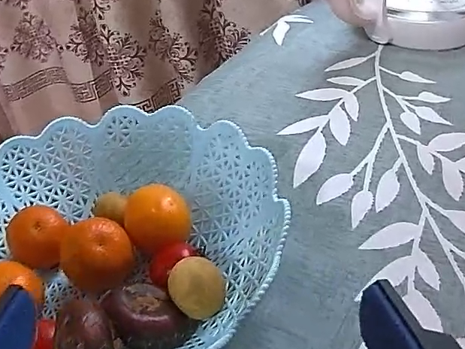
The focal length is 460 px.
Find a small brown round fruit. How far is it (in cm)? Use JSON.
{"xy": [195, 281], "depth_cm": 20.5}
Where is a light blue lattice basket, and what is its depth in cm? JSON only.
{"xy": [61, 169], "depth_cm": 31.1}
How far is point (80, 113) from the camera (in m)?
1.127
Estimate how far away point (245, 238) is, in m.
0.237
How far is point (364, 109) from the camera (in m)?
0.335
